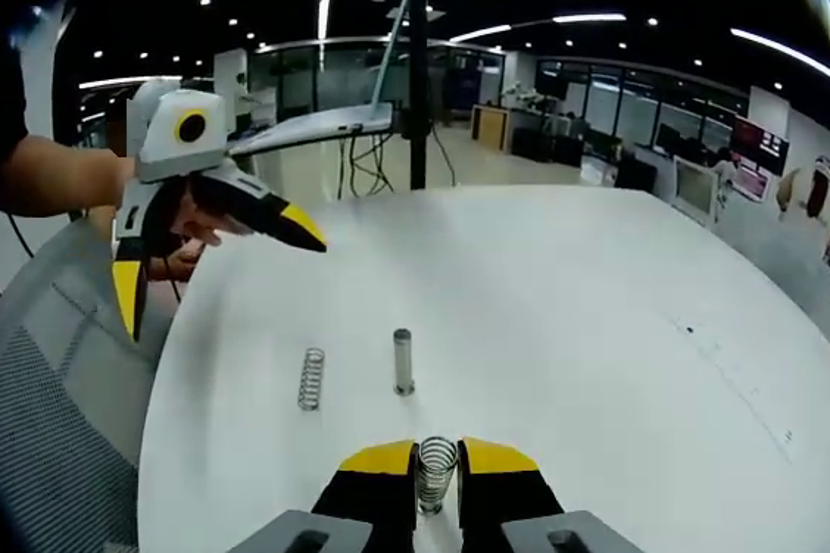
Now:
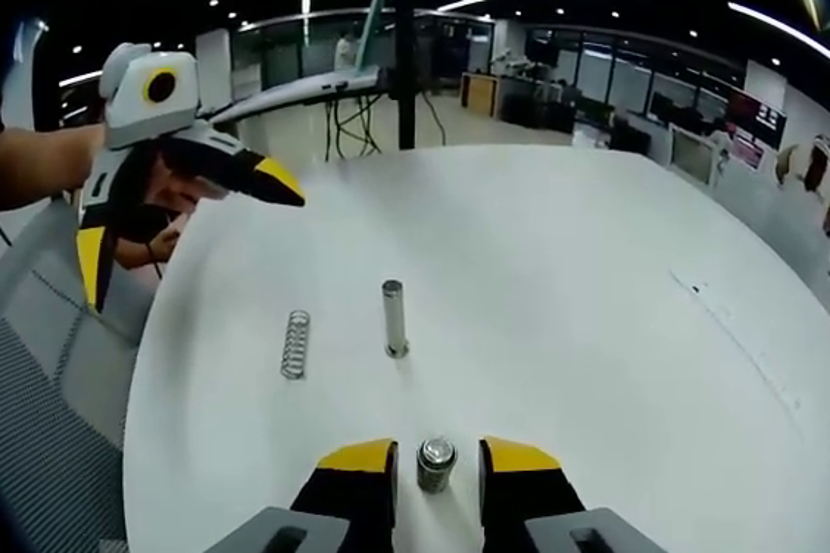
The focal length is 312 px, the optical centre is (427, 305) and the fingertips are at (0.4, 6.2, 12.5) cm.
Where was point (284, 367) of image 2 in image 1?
[300, 400]
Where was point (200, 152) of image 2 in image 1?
[228, 192]
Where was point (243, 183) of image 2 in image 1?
[268, 225]
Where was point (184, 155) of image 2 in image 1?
[212, 192]
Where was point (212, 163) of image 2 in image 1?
[239, 204]
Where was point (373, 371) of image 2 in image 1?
[381, 406]
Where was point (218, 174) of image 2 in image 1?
[244, 214]
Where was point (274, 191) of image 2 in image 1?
[297, 236]
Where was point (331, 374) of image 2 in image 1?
[343, 407]
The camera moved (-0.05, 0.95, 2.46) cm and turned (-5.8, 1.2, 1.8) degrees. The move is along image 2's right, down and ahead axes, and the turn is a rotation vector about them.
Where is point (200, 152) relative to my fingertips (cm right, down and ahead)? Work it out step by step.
Same point in image 1: (228, 192)
Lens distortion: too large to triangulate
Estimated depth ≈ 16.5 cm
Right of the camera ≈ -16.9 cm
Down from the camera ≈ -11.4 cm
Offset = (right, down, depth) − fingertips = (-16.9, -11.4, 16.5) − (0.4, 6.2, 12.5) = (-17.3, -17.6, 4.0) cm
Between the fingers? no
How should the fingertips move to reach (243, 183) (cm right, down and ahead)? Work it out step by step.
Same point in image 1: (268, 225)
Lens distortion: too large to triangulate
Estimated depth ≈ 18.5 cm
Right of the camera ≈ -13.4 cm
Down from the camera ≈ -8.9 cm
Offset = (right, down, depth) − fingertips = (-13.4, -8.9, 18.5) − (0.4, 6.2, 12.5) = (-13.8, -15.1, 6.0) cm
Between the fingers? no
